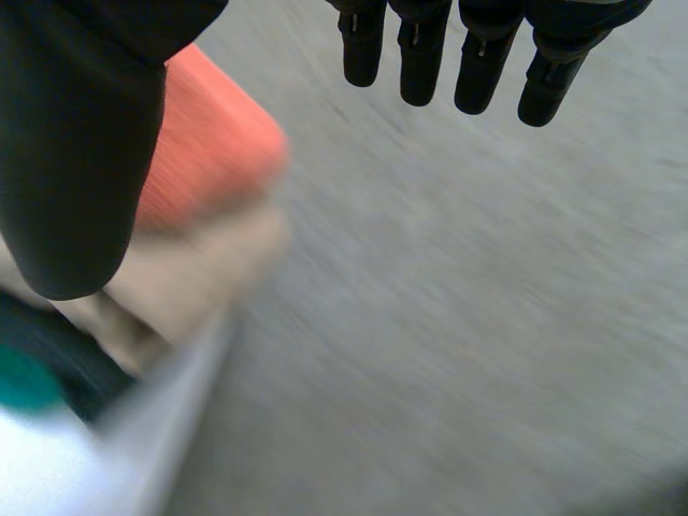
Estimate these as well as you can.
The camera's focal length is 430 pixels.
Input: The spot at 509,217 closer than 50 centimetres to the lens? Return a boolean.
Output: false
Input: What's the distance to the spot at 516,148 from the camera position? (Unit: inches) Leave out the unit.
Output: 23.5
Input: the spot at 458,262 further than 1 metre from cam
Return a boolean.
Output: false
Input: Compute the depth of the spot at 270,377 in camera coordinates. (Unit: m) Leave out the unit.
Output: 0.739
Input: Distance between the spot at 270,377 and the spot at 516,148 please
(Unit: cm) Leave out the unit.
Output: 54.0
